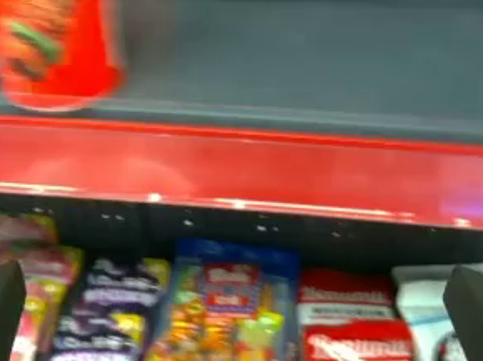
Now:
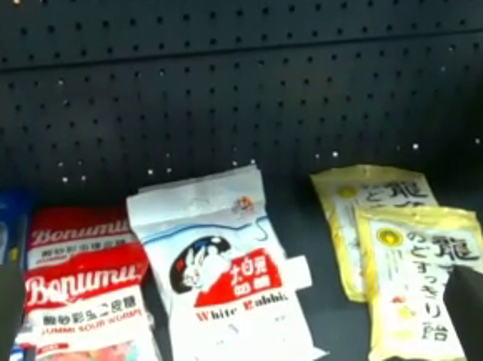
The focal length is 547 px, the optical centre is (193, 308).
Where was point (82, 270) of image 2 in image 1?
[358, 336]
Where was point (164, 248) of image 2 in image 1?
[427, 331]
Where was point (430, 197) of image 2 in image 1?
out of view
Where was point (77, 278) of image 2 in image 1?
[355, 343]
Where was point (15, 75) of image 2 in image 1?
hidden
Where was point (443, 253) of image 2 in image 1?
out of view
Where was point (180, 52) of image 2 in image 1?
hidden
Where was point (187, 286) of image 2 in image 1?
out of view
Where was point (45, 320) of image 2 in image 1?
out of view
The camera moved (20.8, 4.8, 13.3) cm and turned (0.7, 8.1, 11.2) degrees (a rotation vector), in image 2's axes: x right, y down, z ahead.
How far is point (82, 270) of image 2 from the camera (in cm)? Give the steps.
Match in image 1: (358, 336)
Lens distortion: small
Without the rotation = (358, 336) rotated by (-0.7, -8.1, -11.2) degrees = (280, 317)
Shift in x = 280 - 82 = 198 px
Pixels from centre = 280 - 193 = 87 px
Depth = (focal length * move right - pixels from centre * move ahead) / shift = (547 * 20.8 - 87 * 13.3) / 198 = (11377.6 - 1157.1) / 198 = 10220.5 / 198 = 51.6 cm
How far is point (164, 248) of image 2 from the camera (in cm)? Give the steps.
Match in image 1: (427, 331)
Lens distortion: small
Without the rotation = (427, 331) rotated by (-0.7, -8.1, -11.2) degrees = (341, 300)
Shift in x = 341 - 164 = 177 px
Pixels from centre = 341 - 193 = 148 px
Depth = (focal length * move right - pixels from centre * move ahead) / shift = (547 * 20.8 - 148 * 13.3) / 177 = (11377.6 - 1968.4) / 177 = 9409.2 / 177 = 53.2 cm
